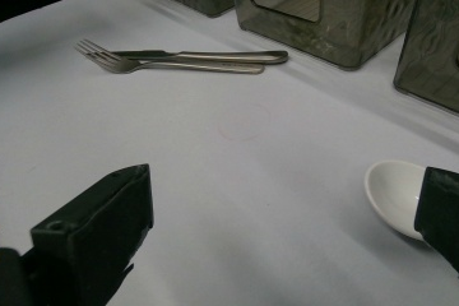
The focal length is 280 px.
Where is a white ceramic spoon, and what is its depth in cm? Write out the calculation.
Pixel: (394, 176)
Edges: (393, 227), (395, 161)
Size in pixels = sqrt((395 - 393)**2 + (227 - 161)**2) = 66 px
Real size ~ 3.4 cm
Distance = focal length * real size / size in pixels = 280 * 3.4 / 66 = 14.4 cm
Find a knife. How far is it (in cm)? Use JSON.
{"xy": [152, 55], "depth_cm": 28.5}
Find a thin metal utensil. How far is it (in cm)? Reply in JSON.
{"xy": [112, 63], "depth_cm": 28.7}
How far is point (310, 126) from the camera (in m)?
0.19
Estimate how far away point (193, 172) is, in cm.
18.1
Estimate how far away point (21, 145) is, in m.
0.23
